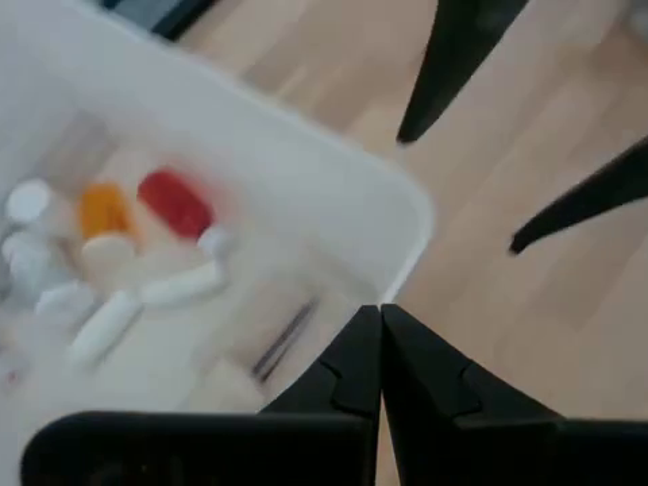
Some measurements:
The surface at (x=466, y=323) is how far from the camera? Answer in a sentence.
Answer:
I'd estimate 378 mm.
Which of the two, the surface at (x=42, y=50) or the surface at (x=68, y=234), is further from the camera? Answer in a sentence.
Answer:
The surface at (x=68, y=234) is further.
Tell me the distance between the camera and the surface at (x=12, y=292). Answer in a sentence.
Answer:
The depth is 423 mm.
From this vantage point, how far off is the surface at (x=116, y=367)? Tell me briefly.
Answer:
Estimated at 393 mm.
